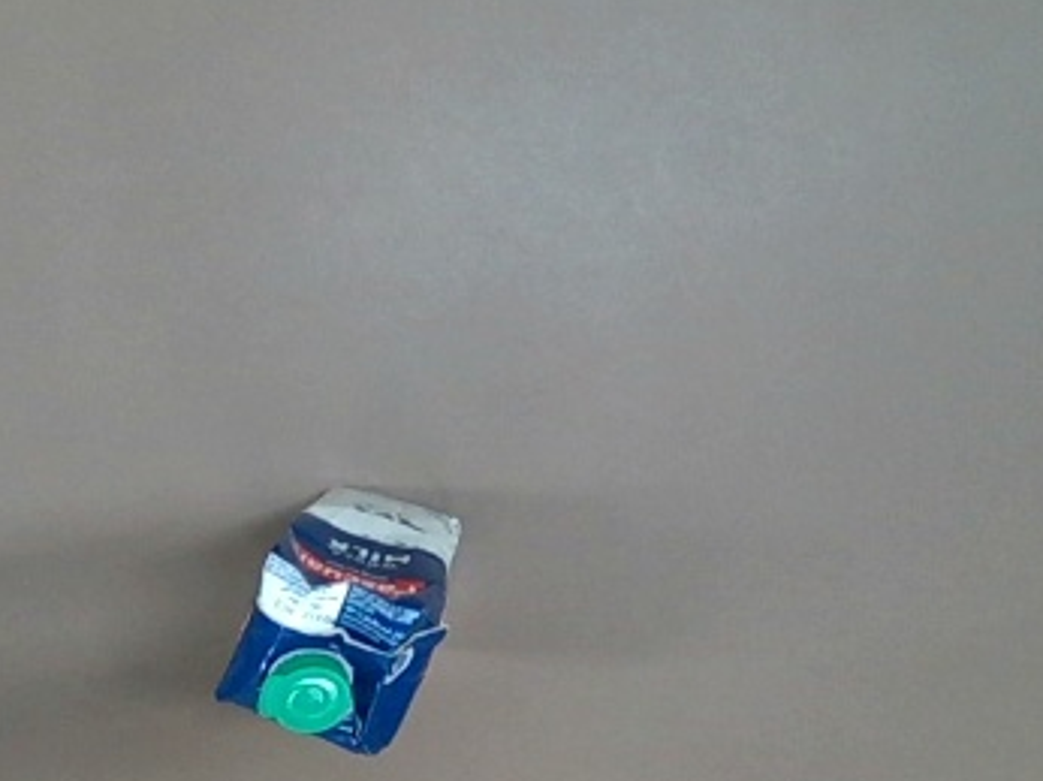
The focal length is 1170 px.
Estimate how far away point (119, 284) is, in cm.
61.7
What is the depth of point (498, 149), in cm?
60.2
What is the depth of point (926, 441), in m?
0.616
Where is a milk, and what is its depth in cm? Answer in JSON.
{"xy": [345, 619], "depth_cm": 43.2}
